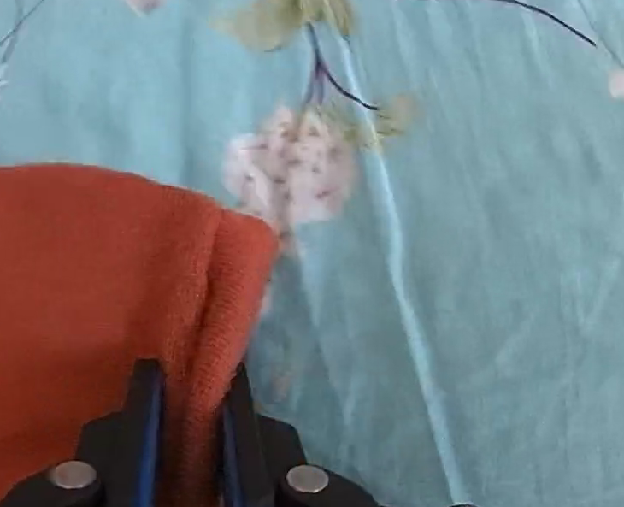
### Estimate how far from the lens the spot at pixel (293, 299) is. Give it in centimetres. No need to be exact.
About 14 centimetres.

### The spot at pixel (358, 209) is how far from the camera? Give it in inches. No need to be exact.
Roughly 6 inches.

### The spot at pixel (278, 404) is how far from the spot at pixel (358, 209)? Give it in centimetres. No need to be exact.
The distance is about 6 centimetres.

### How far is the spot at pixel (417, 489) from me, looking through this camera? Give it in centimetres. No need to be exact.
Depth: 10 centimetres.

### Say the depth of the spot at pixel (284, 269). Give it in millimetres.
The camera is 143 millimetres from the spot at pixel (284, 269).

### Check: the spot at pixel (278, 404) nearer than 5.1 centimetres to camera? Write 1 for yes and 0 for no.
0

